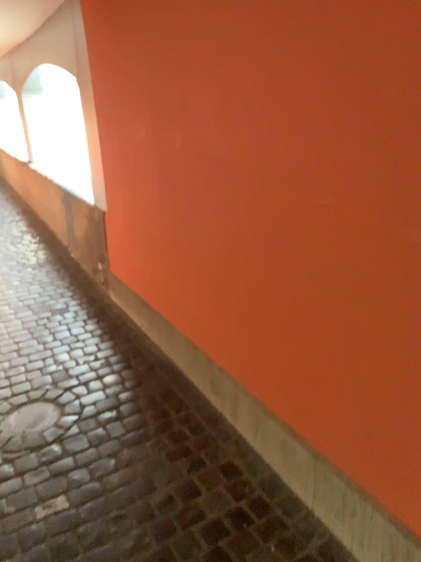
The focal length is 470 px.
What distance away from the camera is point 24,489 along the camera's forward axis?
5.92ft

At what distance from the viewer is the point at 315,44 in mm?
1223

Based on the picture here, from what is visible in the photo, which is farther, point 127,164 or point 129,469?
point 127,164

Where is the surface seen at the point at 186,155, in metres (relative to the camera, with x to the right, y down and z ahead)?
(-0.11, -0.52, 2.00)

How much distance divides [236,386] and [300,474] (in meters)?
0.45

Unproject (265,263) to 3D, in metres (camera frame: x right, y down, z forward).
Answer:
(0.19, -0.06, 1.65)

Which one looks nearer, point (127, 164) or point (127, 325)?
point (127, 164)

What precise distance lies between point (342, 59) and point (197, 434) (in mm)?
1565

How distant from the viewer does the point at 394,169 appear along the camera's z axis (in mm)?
1090

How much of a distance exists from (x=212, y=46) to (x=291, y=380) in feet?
3.92

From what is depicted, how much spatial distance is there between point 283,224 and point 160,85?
3.22 ft

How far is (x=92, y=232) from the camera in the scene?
3.74 metres

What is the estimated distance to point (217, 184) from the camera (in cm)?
183

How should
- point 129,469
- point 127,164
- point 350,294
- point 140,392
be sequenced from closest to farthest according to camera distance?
point 350,294 → point 129,469 → point 140,392 → point 127,164

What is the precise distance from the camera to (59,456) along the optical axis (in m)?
1.95

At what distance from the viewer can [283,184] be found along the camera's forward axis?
1472 millimetres

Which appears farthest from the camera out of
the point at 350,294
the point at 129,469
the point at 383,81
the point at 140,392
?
the point at 140,392

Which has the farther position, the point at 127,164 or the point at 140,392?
the point at 127,164

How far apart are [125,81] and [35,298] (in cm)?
180

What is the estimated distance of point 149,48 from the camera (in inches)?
82.1

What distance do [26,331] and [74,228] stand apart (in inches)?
45.9

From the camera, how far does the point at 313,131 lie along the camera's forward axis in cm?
130

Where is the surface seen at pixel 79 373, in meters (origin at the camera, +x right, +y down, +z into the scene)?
(-0.71, 0.50, 2.53)
